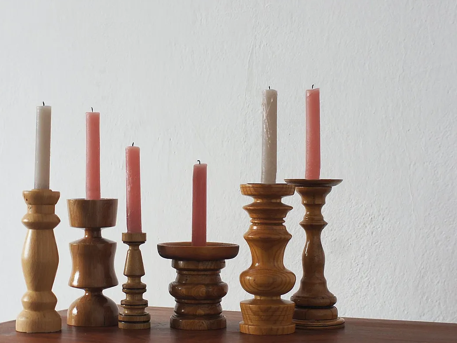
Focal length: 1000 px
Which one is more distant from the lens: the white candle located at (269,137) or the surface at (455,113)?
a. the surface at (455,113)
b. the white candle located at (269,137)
a.

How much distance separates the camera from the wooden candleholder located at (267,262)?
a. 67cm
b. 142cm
b.

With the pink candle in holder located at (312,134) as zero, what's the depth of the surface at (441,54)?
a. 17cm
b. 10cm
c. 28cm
c.

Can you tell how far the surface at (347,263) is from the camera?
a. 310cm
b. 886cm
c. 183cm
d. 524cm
c.

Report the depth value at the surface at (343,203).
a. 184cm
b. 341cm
a.

